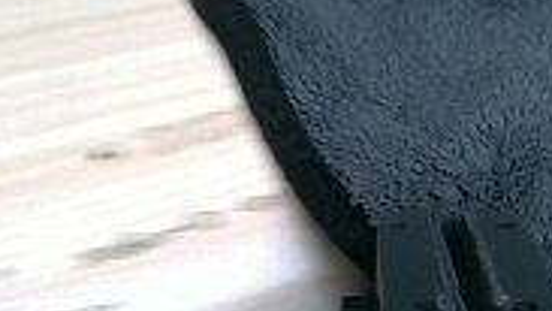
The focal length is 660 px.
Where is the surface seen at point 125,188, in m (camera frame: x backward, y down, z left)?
(-0.147, 0.007, 0.031)

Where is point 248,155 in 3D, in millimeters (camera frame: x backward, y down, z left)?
(-152, 0, 6)

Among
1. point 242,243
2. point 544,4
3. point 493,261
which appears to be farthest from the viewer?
point 544,4

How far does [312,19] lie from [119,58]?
0.162 ft

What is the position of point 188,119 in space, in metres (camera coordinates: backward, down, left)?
(-0.159, -0.008, 0.019)

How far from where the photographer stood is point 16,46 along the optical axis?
0.17 m

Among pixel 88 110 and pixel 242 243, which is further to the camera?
pixel 88 110

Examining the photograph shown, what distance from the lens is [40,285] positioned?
0.13 metres

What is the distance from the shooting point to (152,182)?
0.15m

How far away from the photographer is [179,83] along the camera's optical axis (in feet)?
0.54

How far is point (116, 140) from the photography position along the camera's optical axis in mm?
155

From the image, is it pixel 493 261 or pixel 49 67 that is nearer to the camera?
pixel 493 261

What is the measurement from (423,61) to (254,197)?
0.191ft

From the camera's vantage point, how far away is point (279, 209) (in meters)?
0.14

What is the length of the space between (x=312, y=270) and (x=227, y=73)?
5.8cm

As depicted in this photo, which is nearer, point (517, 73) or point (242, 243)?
point (242, 243)

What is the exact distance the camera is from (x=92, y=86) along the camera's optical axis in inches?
6.47

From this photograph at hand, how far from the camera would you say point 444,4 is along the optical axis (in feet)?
0.60

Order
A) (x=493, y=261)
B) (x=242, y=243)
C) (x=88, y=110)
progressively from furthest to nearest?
(x=88, y=110)
(x=242, y=243)
(x=493, y=261)

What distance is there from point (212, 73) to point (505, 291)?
0.347ft

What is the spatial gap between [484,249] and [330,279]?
0.05 m

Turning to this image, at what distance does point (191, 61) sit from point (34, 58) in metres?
0.04

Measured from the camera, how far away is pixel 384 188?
13.4cm
